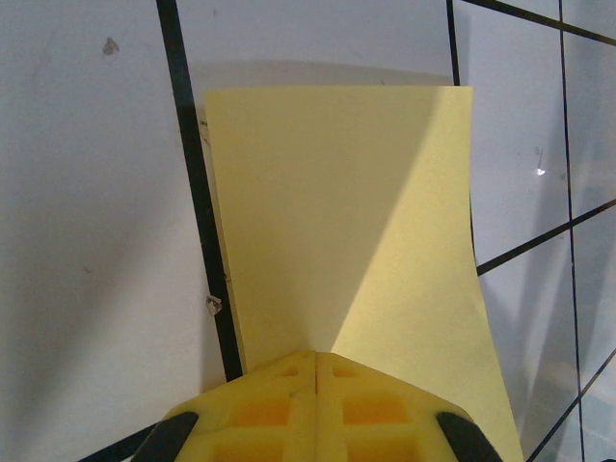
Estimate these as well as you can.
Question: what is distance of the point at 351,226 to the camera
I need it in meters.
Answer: The depth is 0.100 m.

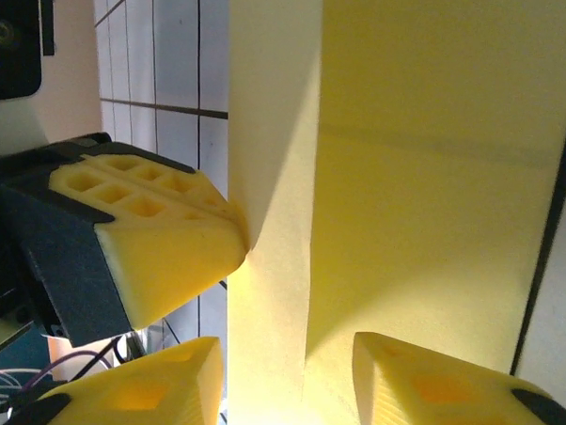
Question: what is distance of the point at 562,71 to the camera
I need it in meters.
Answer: The depth is 0.074 m.

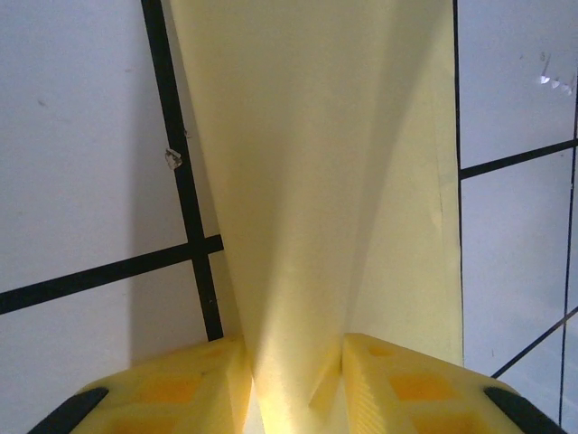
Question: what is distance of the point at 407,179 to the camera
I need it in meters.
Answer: The depth is 0.114 m.

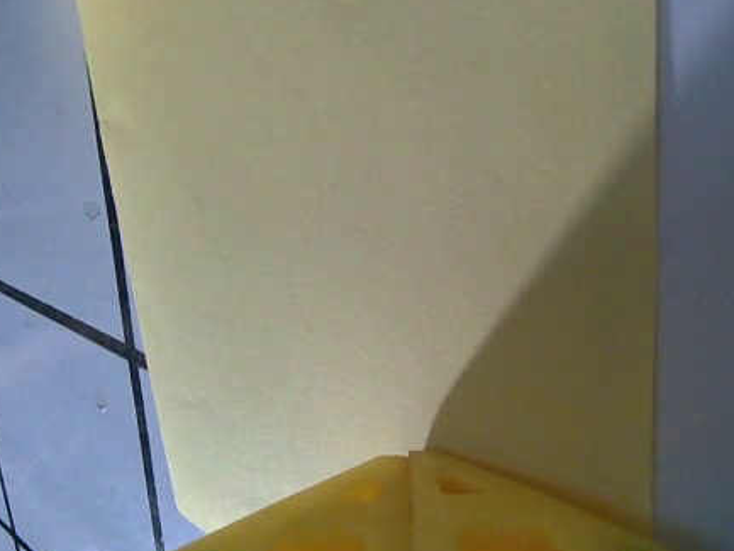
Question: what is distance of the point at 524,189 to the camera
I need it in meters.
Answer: The depth is 0.072 m.

